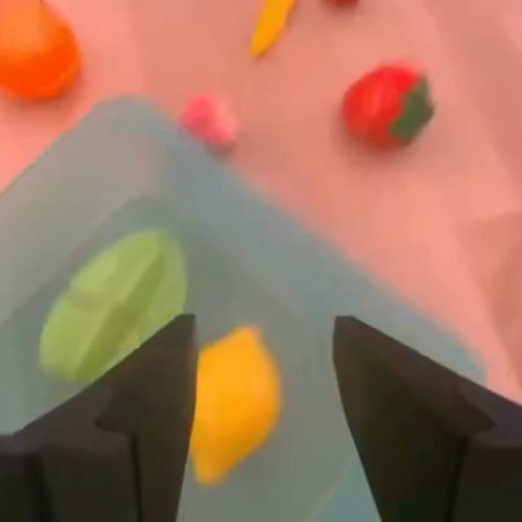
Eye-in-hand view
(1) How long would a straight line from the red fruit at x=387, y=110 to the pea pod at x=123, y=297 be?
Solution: 16.0cm.
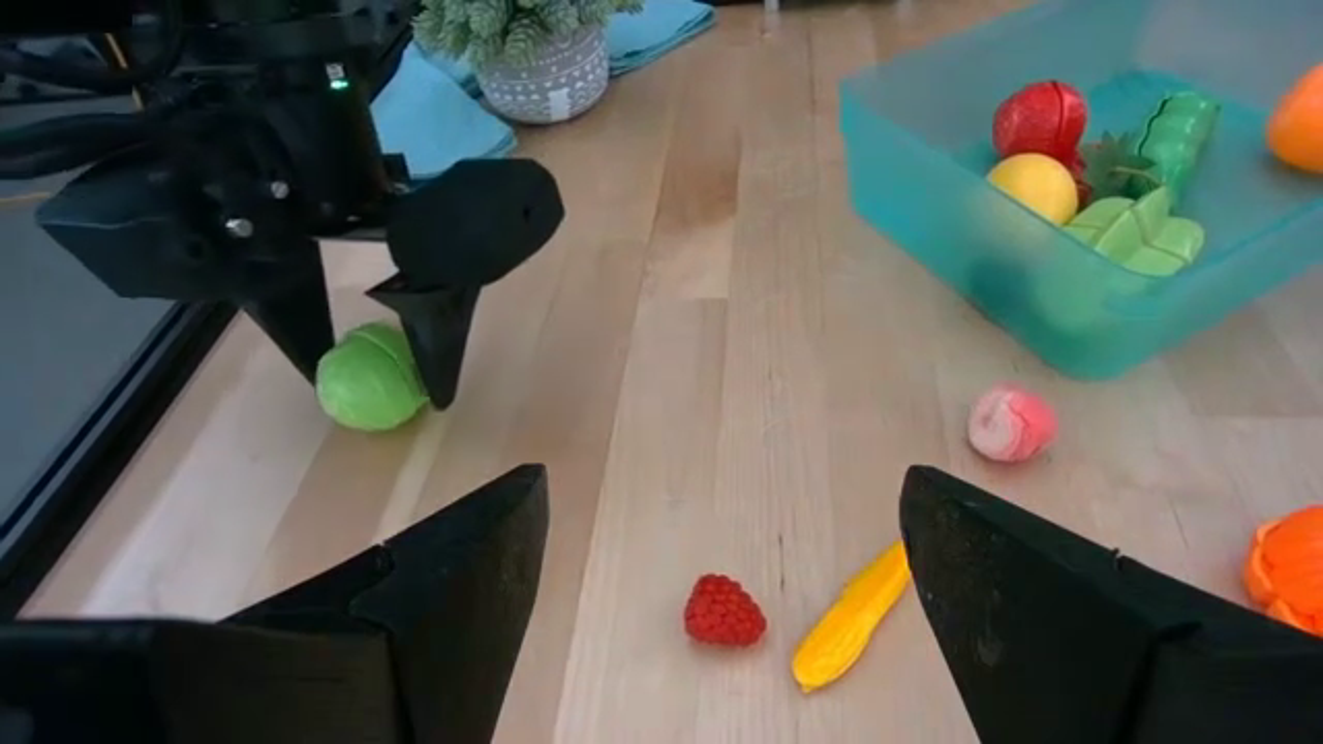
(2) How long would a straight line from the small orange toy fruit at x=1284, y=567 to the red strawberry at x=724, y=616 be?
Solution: 17.4cm.
